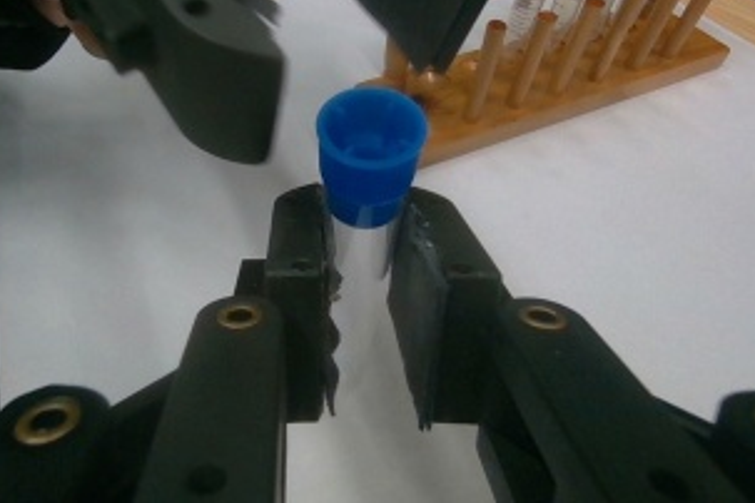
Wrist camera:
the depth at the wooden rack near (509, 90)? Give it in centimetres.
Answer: About 30.6 cm.
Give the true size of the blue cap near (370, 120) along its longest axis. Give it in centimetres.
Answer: About 2.1 cm.
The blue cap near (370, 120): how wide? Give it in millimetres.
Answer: About 13 mm.
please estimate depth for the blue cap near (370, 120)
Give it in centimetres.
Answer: About 7.5 cm.
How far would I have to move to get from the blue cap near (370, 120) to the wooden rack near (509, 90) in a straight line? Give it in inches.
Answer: About 10.2 in.
